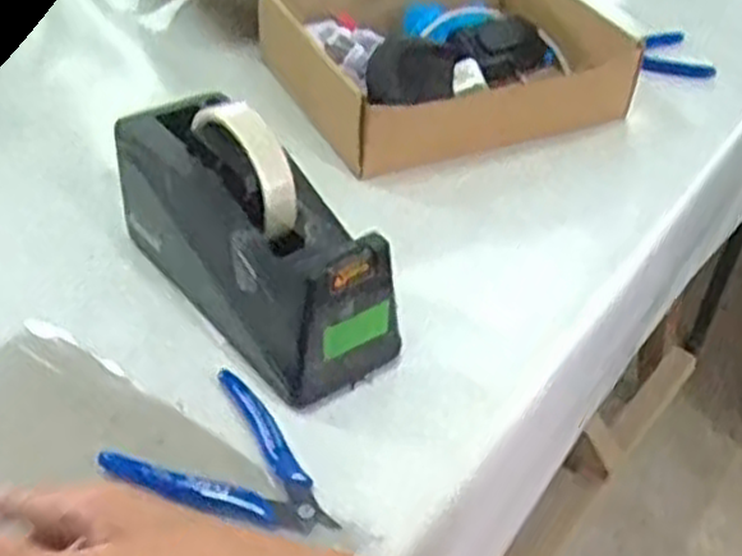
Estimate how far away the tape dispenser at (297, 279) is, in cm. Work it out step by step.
Edge pixels: (135, 112), (378, 370)
True size parallel to the image plane ≈ 21.2 cm
Size in the image = √((378 − 135)² + (370 − 112)²) = 354 px
Focal length ≈ 900 px
Depth = focal length × true size ÷ size in the image = 900 × 21.2 ÷ 354 = 53.9 cm
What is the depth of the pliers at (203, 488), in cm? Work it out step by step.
Edge pixels: (223, 369), (329, 528)
True size parallel to the image plane ≈ 9.9 cm
Size in the image = √((329 − 223)² + (528 − 369)²) = 191 px
Depth = focal length × true size ÷ size in the image = 900 × 9.9 ÷ 191 = 46.6 cm
